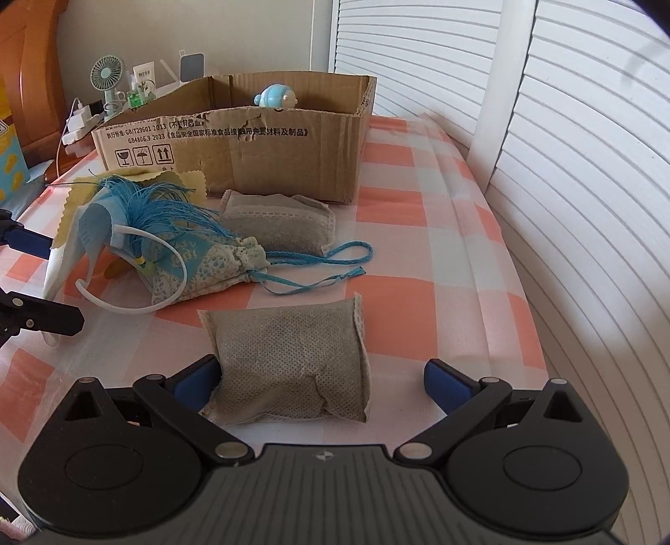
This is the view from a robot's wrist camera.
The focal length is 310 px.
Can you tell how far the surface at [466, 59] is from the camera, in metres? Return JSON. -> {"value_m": 0.325}
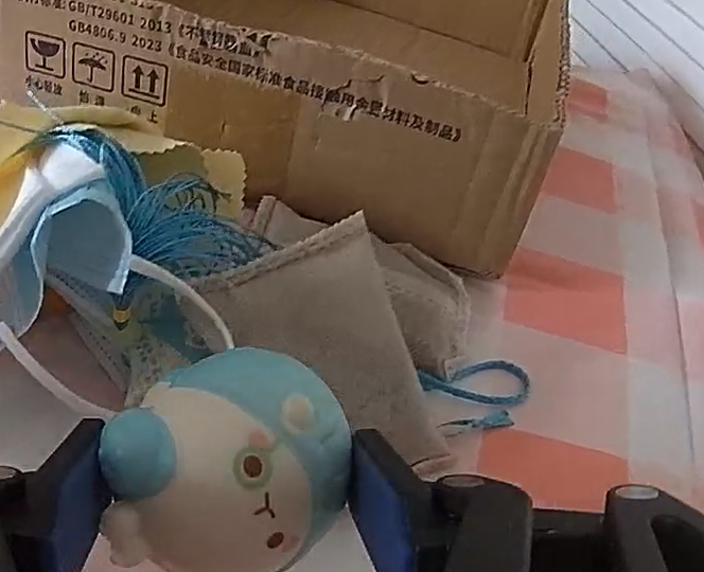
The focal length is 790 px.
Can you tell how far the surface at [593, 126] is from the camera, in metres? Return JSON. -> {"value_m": 0.466}
